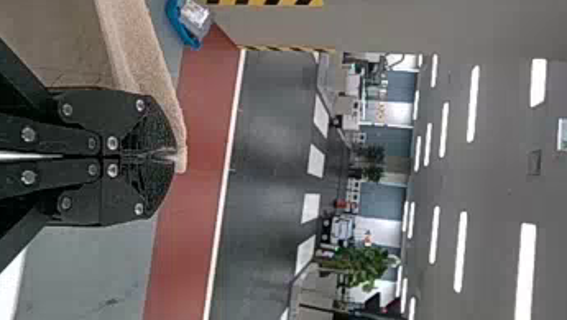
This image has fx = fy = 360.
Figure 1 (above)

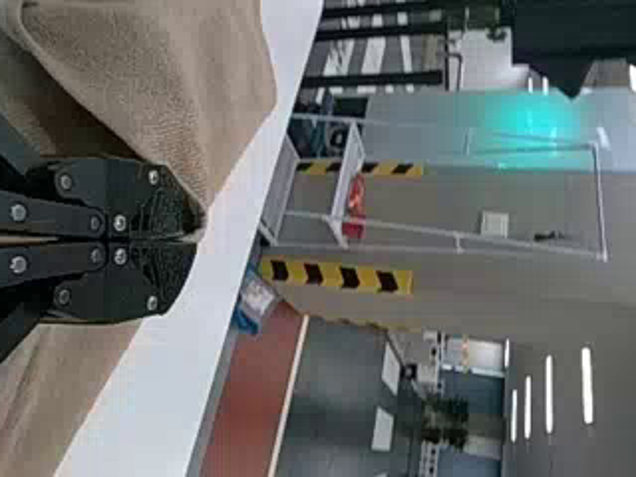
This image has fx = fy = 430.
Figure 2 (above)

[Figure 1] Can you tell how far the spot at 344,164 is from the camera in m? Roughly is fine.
13.2

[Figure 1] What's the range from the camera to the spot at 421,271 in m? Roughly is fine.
9.1

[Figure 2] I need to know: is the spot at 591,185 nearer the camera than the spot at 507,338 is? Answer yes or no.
yes

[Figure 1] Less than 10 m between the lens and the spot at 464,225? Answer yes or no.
yes

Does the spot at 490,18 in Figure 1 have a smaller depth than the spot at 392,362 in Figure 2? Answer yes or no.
yes

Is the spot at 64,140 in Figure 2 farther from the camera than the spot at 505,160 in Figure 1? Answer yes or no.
no

